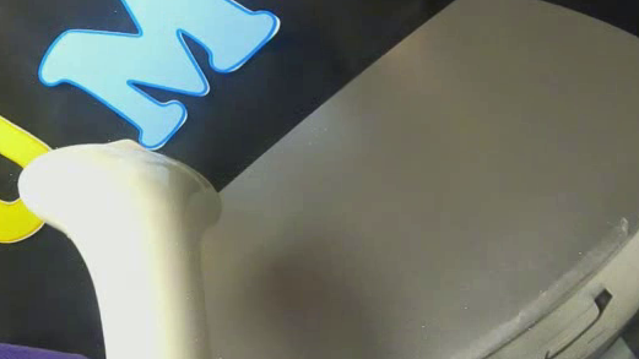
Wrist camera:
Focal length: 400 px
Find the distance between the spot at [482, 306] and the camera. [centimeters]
That's 21.9 centimeters.
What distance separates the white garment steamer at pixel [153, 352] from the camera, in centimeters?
Its depth is about 9.7 centimeters.
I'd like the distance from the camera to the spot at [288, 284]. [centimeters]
Looks like 30.9 centimeters.
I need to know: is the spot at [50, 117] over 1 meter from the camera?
No
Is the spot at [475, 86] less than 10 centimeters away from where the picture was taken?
No
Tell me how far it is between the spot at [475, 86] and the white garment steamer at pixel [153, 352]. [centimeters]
About 34.2 centimeters apart.
